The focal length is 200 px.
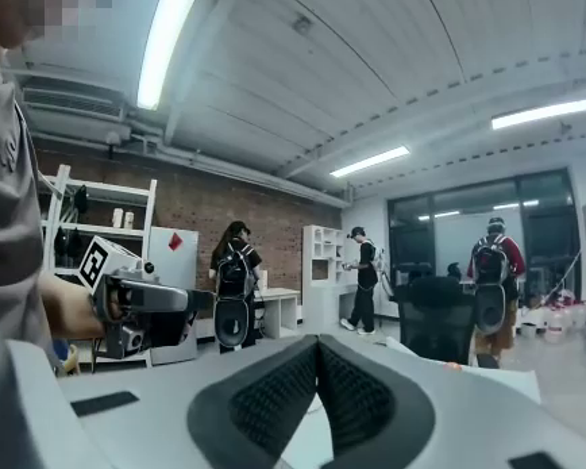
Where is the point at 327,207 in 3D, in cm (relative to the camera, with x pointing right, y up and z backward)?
(79.6, 63.2, -466.7)

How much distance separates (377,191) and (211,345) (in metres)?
4.266

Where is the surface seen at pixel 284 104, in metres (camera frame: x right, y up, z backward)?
(-0.127, 1.465, -2.097)

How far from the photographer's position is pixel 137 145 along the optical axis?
229.9 cm

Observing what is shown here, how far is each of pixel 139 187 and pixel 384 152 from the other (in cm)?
322.8

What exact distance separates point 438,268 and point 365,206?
2076mm

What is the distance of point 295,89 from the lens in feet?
6.109

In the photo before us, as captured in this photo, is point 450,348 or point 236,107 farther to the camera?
point 236,107

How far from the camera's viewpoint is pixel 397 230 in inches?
160.37

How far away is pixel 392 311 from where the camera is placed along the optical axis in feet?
11.943

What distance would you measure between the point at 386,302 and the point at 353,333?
115.5cm

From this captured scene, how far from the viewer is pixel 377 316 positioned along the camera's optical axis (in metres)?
3.878

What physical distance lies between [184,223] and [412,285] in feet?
9.419

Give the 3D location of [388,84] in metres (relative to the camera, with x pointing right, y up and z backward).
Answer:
(0.909, 1.511, -1.629)

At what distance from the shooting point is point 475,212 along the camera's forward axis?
2.844m

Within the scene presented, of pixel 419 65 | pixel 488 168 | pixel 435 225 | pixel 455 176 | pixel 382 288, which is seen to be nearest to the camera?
pixel 419 65

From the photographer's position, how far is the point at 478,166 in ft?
8.464

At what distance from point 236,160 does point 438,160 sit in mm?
3501

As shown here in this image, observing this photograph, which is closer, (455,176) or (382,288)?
(455,176)

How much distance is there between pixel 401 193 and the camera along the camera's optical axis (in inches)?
151.74

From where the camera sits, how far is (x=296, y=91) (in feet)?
6.185

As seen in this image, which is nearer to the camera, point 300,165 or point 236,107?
point 236,107

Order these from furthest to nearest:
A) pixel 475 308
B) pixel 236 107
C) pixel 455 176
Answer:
pixel 455 176 → pixel 236 107 → pixel 475 308
